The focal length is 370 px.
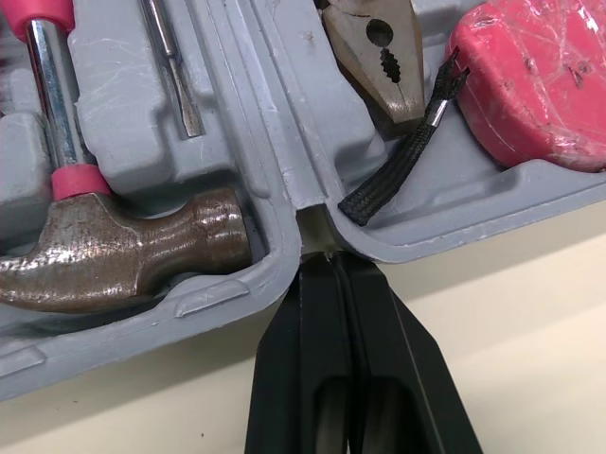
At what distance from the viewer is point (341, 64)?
104mm

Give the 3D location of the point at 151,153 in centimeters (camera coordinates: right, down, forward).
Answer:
(-3.8, -1.9, 9.3)

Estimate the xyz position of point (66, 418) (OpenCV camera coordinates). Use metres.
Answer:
(-0.058, 0.046, 0.090)

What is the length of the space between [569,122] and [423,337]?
0.072m

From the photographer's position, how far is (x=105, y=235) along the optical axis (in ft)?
0.278

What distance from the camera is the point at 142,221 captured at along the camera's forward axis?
0.088 metres

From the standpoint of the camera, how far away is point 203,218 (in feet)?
0.287

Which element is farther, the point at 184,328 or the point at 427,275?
the point at 427,275

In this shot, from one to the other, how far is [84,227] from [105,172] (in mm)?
15

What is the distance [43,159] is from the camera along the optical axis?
9.1 cm

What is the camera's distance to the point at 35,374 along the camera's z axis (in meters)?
0.076

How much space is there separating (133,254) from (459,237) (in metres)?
0.076

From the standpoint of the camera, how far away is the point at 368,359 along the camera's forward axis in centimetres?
6.1

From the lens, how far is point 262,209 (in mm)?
86

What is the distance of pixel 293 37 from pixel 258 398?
91mm

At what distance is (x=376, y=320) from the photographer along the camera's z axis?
0.228ft

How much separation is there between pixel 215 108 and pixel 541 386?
0.113 metres

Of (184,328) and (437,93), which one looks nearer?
(184,328)

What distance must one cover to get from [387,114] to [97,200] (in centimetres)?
7.6

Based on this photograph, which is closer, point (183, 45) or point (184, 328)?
point (184, 328)

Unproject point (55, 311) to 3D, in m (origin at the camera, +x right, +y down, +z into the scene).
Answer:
(-0.056, 0.018, 0.083)
